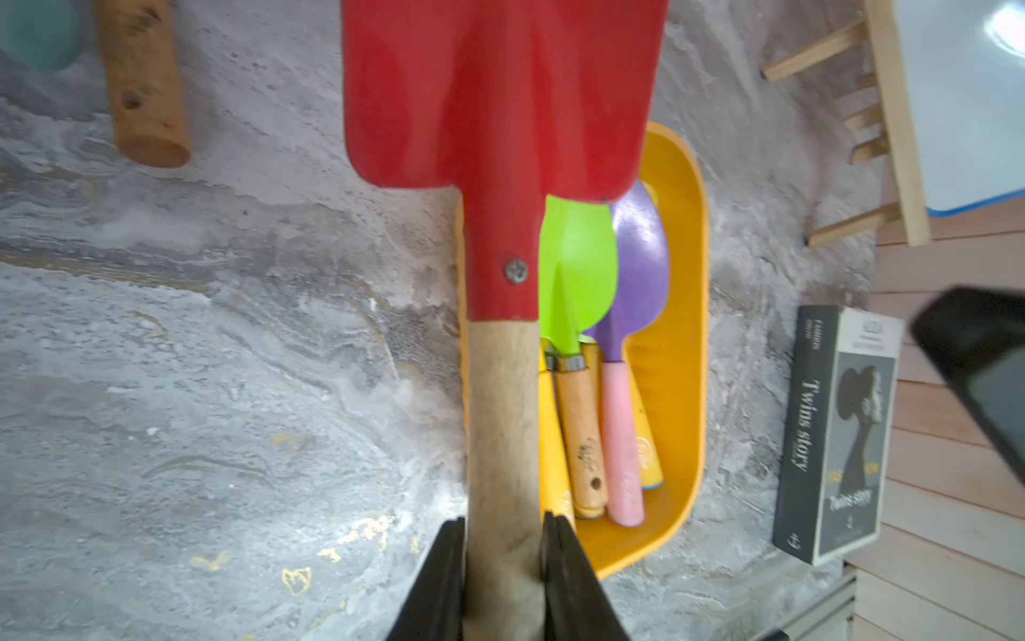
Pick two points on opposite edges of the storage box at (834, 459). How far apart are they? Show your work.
Actual size: about 26.4 cm
Opposite edges: (822, 562), (852, 309)
Size in the image = sqrt((852 - 822)^2 + (562 - 309)^2) = 255 px
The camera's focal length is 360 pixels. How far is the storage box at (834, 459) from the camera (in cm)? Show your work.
Depth = focal length * actual size / size in the image = 360 * 26.4 / 255 = 37.3 cm
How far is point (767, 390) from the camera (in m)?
0.40
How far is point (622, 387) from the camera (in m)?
0.23
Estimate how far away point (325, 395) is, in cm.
19.4
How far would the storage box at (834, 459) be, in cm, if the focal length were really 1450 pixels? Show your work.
Depth = focal length * actual size / size in the image = 1450 * 26.4 / 255 = 150.1 cm
